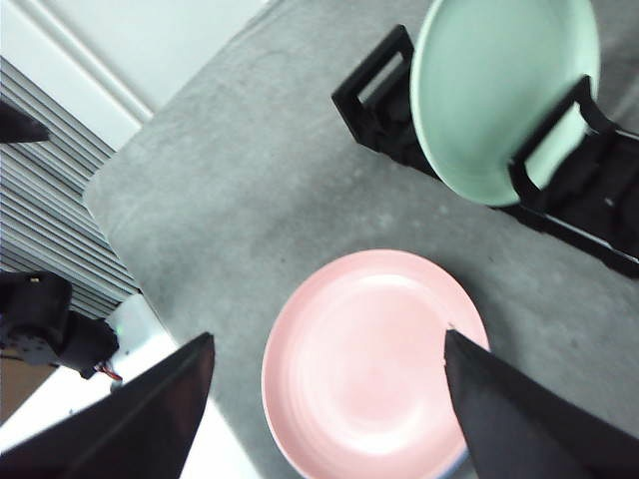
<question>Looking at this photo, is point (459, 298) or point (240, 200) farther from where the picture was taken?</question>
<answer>point (240, 200)</answer>
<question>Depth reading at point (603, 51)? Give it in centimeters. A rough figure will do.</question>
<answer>47 cm</answer>
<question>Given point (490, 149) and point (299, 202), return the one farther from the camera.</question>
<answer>point (299, 202)</answer>
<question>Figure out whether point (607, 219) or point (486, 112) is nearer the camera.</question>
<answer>point (607, 219)</answer>
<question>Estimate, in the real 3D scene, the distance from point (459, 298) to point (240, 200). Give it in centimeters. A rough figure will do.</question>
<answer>34 cm</answer>
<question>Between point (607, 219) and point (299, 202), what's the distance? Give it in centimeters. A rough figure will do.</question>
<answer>33 cm</answer>
